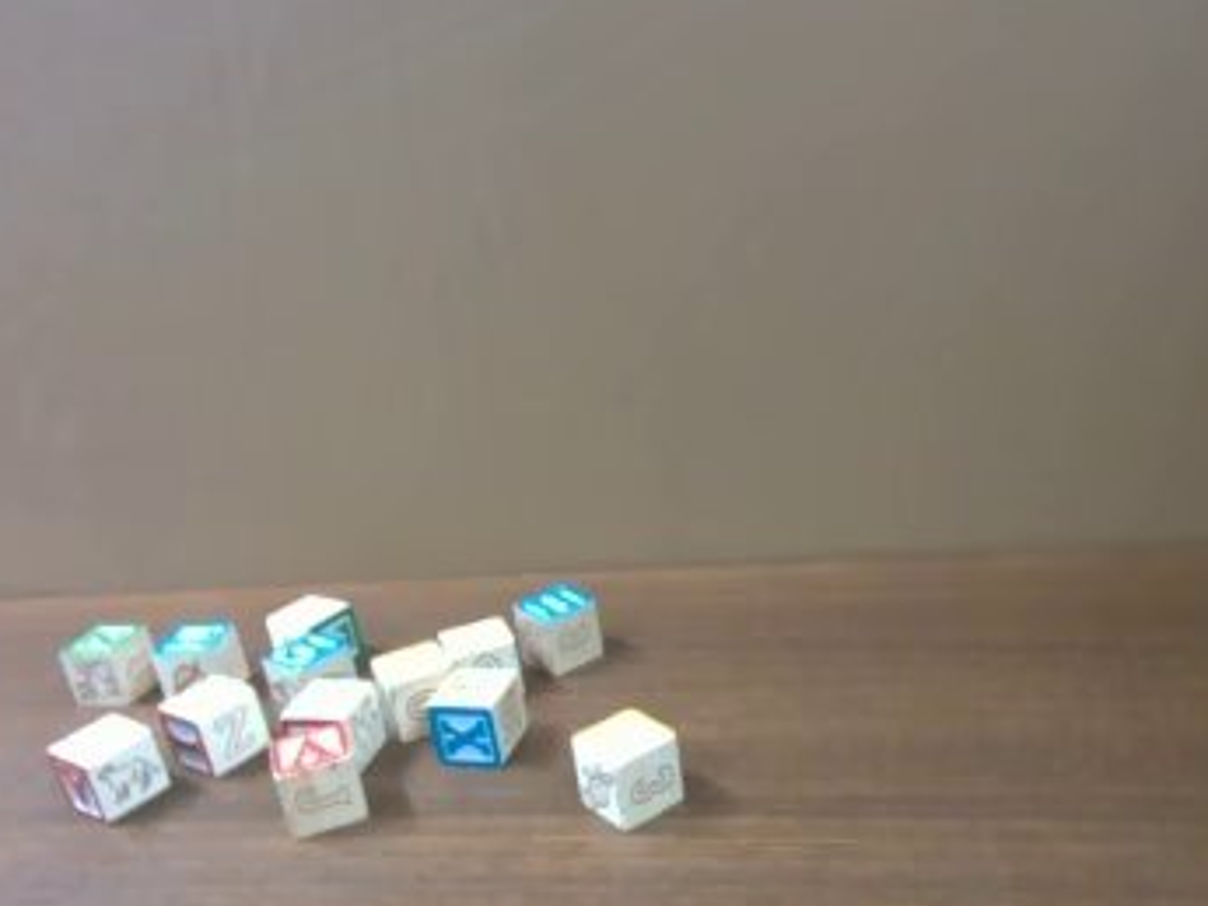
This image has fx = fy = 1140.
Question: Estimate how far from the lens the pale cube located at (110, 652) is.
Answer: 21.2 in

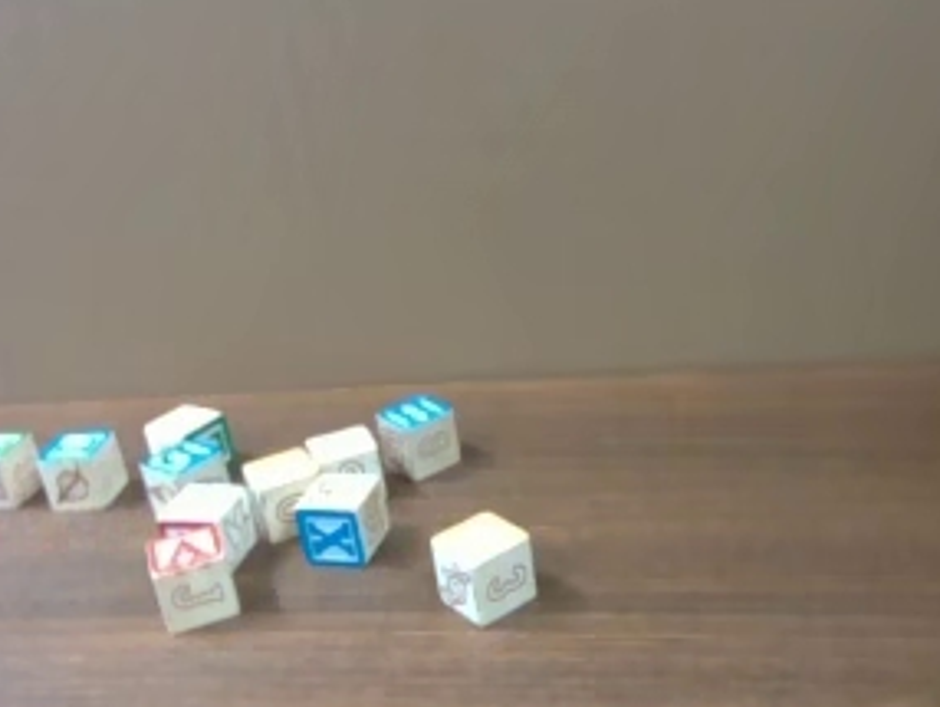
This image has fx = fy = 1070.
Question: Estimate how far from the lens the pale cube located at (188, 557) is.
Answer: 17.0 in

